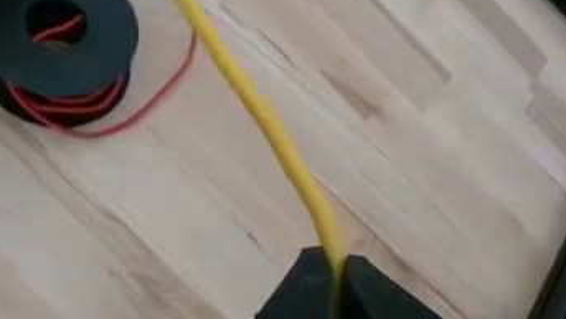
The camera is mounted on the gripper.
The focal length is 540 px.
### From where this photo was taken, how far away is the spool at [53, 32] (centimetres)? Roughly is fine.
approximately 23 cm

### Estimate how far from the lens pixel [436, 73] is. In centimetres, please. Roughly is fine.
approximately 35 cm

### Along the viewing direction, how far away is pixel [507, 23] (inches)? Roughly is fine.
approximately 16 in

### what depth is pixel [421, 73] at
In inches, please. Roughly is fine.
approximately 14 in

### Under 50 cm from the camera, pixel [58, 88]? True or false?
true

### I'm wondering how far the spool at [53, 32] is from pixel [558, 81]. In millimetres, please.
approximately 341 mm

